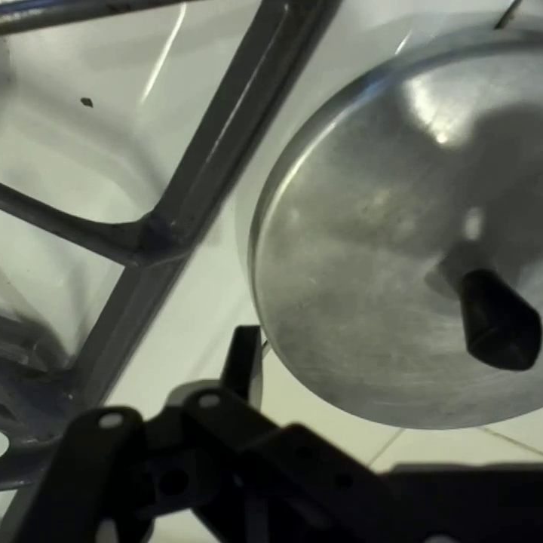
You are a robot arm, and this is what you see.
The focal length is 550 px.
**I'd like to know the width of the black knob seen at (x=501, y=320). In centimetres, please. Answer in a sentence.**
From the image, the width of the black knob seen at (x=501, y=320) is estimated at 2.2 centimetres.

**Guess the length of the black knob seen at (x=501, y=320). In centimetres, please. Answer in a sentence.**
The estimated length of the black knob seen at (x=501, y=320) is 3.3 centimetres.

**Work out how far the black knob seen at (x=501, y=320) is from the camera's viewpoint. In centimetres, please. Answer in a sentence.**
Seen from the camera, the black knob seen at (x=501, y=320) lies at a depth of 16.3 centimetres.

